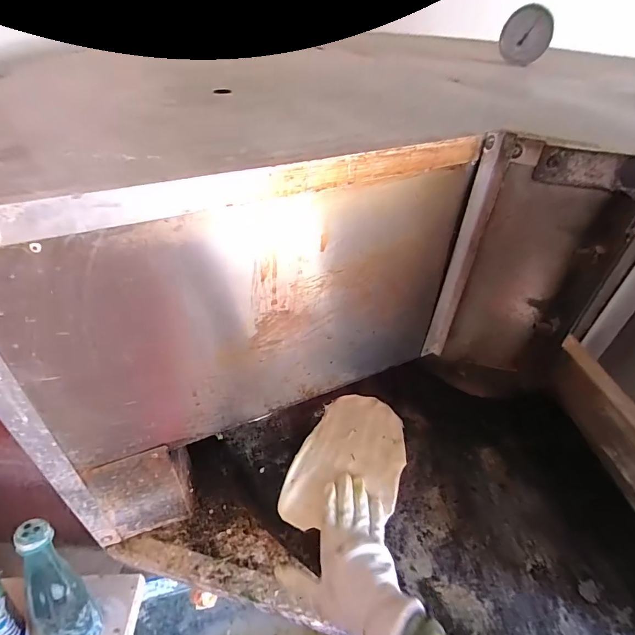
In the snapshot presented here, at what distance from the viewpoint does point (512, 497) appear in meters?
0.541

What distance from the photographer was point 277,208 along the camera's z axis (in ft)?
1.112

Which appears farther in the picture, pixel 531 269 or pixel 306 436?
pixel 306 436

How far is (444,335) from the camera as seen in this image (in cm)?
58.0

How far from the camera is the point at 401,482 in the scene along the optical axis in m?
0.535

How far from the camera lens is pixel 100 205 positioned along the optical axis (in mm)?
269

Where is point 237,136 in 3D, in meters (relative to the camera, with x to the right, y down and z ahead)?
(-0.073, -0.163, 0.368)

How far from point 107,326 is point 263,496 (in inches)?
12.44

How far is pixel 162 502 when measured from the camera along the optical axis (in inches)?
19.52

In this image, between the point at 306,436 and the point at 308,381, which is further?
the point at 306,436

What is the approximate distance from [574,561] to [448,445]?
0.655 ft

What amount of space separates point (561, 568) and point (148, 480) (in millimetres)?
521

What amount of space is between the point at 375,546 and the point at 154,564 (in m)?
0.302

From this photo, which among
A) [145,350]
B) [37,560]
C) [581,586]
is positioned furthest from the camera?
[581,586]

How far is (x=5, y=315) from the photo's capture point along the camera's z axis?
0.903ft

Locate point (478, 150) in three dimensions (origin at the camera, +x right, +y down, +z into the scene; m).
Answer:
(0.169, -0.174, 0.431)

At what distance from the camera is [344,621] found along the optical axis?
1.223 ft

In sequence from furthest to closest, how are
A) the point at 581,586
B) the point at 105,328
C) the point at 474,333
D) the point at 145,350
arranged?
the point at 474,333, the point at 581,586, the point at 145,350, the point at 105,328

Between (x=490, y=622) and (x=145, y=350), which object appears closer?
(x=145, y=350)

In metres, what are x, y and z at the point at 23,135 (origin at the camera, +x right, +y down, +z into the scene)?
(-0.251, -0.154, 0.340)

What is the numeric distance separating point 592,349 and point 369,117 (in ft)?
1.408

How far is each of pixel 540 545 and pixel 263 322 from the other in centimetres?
45.5

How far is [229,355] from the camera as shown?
0.400 metres
